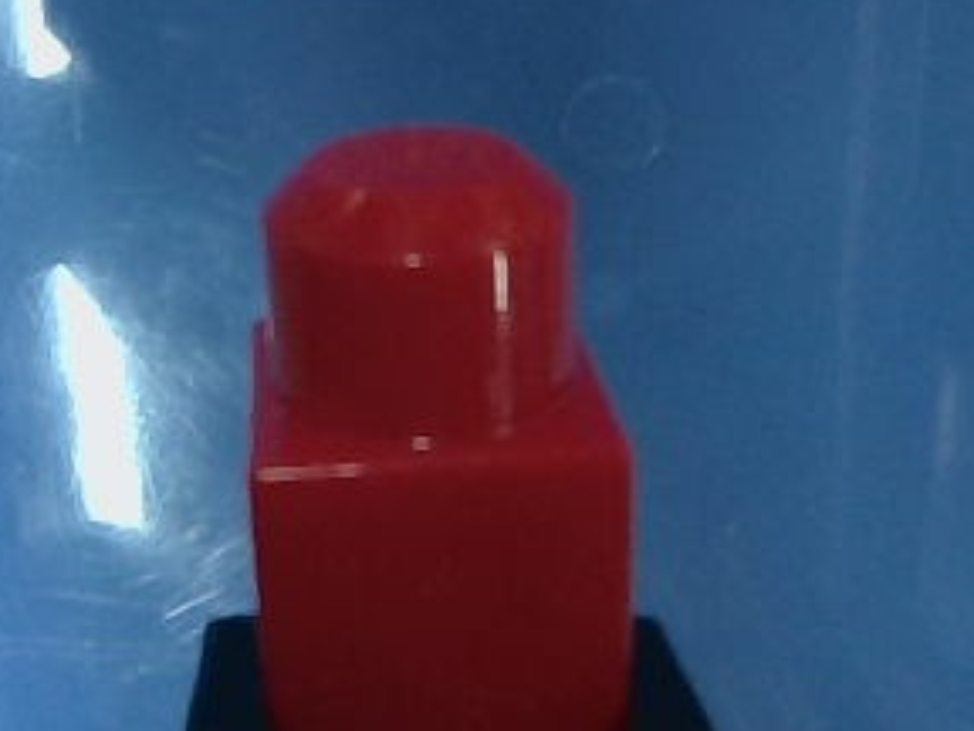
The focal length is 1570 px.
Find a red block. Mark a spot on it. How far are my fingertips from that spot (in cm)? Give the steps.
Where the fingertips would meet: at (431, 711), depth ≈ 16.0 cm
Red block: at (441, 478), depth ≈ 13.1 cm
Forward = object depth - fingertip depth = 13.1 - 16.0 = -2.9 cm
Right of the fingertips ≈ -0.1 cm
Down from the fingertips ≈ -3.0 cm
Distance = √(forward² + right² + down²) = √((-2.9)² + (-0.1)² + (-3.0)²) = 4.2 cm
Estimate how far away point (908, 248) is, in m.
0.253
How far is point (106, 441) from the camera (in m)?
0.254
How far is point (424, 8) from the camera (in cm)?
23.7
